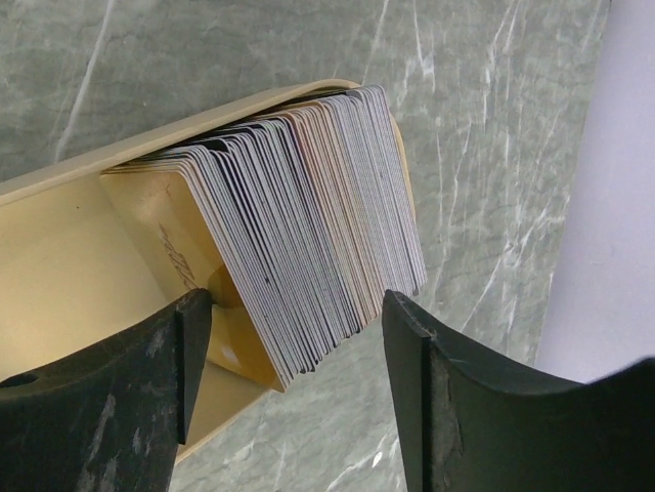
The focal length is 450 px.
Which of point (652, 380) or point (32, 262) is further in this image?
point (32, 262)

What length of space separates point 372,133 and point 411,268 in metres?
0.059

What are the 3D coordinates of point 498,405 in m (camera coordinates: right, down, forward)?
(0.021, 0.020, 0.056)

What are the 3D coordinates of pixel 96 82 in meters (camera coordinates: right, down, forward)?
(-0.080, -0.056, 0.150)

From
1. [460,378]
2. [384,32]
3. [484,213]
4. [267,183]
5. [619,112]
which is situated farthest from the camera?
[619,112]

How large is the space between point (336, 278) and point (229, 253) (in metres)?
0.044

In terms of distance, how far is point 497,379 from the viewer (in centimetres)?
7.0

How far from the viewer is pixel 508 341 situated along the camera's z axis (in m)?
0.372

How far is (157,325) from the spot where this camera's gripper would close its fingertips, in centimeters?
5.1

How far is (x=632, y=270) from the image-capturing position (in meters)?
0.402

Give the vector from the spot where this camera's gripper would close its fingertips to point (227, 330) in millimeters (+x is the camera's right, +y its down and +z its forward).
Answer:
(-24, 11, 2)

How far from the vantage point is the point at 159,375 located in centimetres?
9.8

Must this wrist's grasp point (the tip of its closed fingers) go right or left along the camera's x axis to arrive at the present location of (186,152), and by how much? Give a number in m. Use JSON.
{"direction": "left", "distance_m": 0.028}

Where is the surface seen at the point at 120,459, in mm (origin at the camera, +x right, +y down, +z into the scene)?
(-37, 38, 78)

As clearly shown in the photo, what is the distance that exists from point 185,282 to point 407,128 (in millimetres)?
157

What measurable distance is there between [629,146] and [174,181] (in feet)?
1.405

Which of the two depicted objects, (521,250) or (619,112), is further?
(619,112)

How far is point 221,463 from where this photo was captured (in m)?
0.215

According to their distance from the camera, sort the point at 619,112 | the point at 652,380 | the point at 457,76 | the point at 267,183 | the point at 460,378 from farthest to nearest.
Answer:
the point at 619,112, the point at 457,76, the point at 267,183, the point at 460,378, the point at 652,380

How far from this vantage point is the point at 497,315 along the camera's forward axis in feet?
1.162

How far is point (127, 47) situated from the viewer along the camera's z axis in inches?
6.04

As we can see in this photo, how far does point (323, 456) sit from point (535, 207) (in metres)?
0.248

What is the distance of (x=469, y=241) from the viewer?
0.310 m

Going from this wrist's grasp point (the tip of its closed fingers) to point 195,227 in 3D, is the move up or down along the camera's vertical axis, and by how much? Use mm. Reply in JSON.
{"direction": "up", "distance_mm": 23}

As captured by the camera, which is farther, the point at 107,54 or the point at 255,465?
the point at 255,465

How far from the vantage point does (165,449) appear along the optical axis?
0.101 metres

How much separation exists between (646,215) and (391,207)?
0.339 metres
